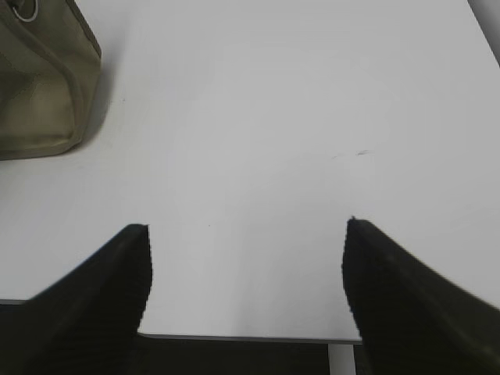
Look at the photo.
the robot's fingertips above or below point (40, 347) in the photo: above
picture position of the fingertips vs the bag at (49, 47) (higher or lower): lower
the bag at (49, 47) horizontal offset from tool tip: left: 19cm
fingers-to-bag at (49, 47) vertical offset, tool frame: up: 3cm
